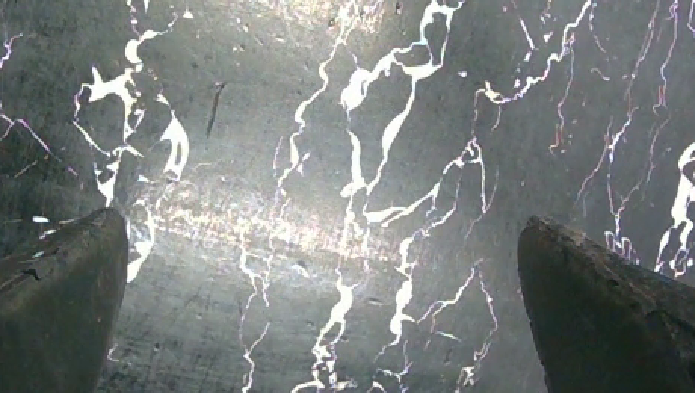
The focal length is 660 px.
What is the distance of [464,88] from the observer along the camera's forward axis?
330 millimetres

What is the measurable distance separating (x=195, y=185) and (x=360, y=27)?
0.348 feet

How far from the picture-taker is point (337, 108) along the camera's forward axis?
0.310 m

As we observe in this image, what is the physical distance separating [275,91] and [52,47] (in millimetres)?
97

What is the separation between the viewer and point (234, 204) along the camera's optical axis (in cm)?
30.5

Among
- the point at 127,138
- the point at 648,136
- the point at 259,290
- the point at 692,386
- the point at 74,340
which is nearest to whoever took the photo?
the point at 692,386

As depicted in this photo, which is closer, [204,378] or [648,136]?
[204,378]

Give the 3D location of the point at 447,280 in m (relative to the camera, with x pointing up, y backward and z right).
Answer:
(-0.044, -0.353, 0.053)

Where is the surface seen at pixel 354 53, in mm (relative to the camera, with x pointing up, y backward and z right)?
(68, -306, 3)

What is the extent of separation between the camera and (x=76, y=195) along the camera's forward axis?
0.921 feet

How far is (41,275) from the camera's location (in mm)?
104

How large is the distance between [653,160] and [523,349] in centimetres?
13.2

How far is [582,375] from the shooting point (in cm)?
11.5

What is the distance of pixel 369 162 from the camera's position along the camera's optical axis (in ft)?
1.057

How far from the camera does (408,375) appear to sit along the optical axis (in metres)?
0.359

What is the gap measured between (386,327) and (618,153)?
0.164 metres

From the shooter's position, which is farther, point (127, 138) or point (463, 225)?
point (463, 225)

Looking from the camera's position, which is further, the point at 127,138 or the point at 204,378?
the point at 204,378

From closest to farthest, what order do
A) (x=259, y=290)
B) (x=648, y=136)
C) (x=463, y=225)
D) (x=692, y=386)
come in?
(x=692, y=386) → (x=259, y=290) → (x=463, y=225) → (x=648, y=136)

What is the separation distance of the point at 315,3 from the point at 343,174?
8.2cm

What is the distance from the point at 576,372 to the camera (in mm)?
118

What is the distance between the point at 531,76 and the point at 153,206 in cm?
20.1

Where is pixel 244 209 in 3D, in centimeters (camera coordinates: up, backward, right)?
(-0.6, -30.7, -4.9)
